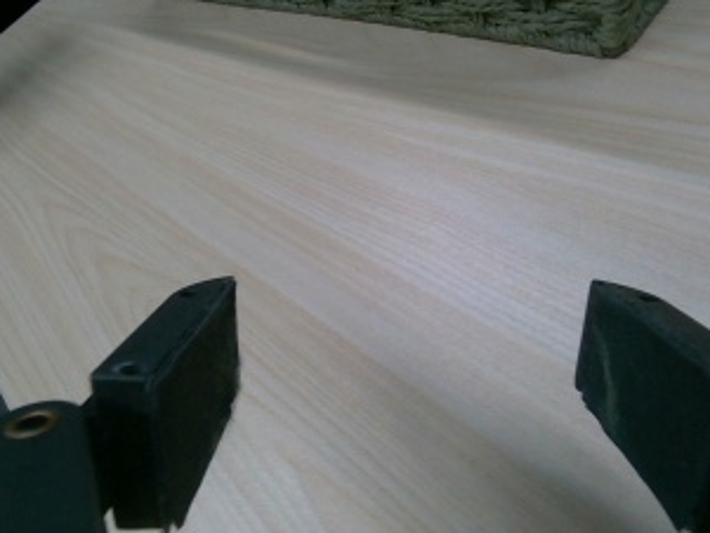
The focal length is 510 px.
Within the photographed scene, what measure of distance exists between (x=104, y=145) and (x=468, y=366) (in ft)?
0.89

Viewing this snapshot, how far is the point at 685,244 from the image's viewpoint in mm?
143

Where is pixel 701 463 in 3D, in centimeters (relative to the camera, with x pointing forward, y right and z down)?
(6.7, 4.6, 2.6)

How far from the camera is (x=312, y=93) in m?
0.26

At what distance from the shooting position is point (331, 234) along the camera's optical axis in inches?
7.81

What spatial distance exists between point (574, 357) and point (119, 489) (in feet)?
0.38

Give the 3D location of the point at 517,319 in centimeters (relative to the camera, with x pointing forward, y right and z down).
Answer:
(15.1, 4.8, 1.6)

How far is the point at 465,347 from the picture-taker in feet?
0.50

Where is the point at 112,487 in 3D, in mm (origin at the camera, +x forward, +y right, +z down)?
(68, -33, 30)

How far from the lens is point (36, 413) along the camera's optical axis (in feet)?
0.22

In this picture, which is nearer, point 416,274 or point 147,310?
point 416,274

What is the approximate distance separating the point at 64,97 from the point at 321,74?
0.773 feet

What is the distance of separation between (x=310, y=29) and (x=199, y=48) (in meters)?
0.09

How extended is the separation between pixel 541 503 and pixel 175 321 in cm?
9.8

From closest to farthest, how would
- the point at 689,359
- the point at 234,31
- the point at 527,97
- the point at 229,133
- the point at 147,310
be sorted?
1. the point at 689,359
2. the point at 527,97
3. the point at 147,310
4. the point at 229,133
5. the point at 234,31

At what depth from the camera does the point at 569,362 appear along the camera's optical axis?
13.8 centimetres

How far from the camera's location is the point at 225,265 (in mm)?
213

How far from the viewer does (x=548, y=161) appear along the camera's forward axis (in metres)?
0.18

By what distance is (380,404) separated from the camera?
0.15 m

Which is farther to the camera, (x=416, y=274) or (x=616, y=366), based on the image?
(x=416, y=274)

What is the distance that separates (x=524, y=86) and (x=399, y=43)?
7.5 centimetres

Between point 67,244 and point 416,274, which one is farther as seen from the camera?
point 67,244

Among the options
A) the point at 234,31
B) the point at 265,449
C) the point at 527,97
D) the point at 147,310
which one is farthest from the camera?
the point at 234,31
